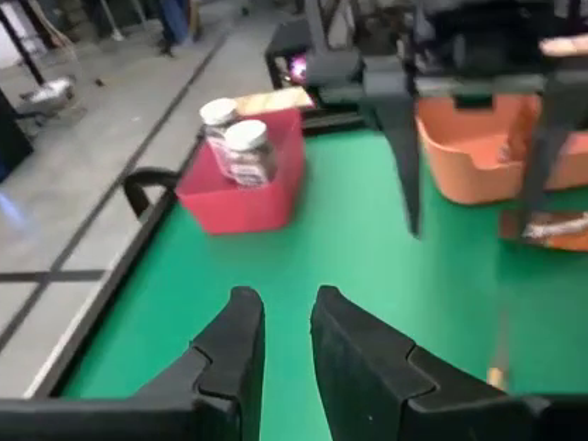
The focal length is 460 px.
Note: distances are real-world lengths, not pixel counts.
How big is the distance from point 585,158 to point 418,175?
0.912 feet

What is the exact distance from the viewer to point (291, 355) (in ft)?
1.326

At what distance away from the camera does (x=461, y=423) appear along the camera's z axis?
47 millimetres

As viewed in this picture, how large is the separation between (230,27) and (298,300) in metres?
4.982

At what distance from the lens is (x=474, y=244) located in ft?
1.496

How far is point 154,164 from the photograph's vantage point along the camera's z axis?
2807 mm

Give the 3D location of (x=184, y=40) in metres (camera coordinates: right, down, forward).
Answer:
(-1.187, -1.937, 4.830)

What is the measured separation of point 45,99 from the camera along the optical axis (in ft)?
13.198

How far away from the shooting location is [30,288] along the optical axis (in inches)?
82.50

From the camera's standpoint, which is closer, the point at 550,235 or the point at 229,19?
the point at 550,235

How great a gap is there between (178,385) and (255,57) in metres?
4.131

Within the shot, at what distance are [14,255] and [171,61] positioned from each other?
278.3 centimetres

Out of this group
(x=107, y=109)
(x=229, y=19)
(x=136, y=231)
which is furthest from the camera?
(x=229, y=19)

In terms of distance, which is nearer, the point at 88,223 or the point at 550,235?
the point at 550,235

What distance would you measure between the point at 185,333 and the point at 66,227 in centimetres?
235.3

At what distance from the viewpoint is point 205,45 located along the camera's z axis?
4.605 metres

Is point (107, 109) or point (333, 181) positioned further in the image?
point (107, 109)

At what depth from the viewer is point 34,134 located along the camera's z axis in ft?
12.791

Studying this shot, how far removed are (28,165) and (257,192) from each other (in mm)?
3550

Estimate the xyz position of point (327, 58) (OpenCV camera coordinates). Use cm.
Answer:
(1.8, -9.2, 26.6)

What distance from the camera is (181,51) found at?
15.311ft

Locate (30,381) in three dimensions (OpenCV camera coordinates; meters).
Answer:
(-1.002, 0.612, 1.614)

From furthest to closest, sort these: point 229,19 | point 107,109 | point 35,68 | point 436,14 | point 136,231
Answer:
point 229,19
point 35,68
point 107,109
point 136,231
point 436,14
